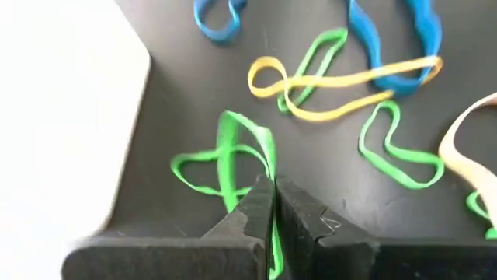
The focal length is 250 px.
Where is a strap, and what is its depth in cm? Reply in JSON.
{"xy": [411, 155], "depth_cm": 16.9}
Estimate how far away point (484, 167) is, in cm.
16.0
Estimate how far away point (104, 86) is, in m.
0.178
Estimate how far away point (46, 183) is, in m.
0.141
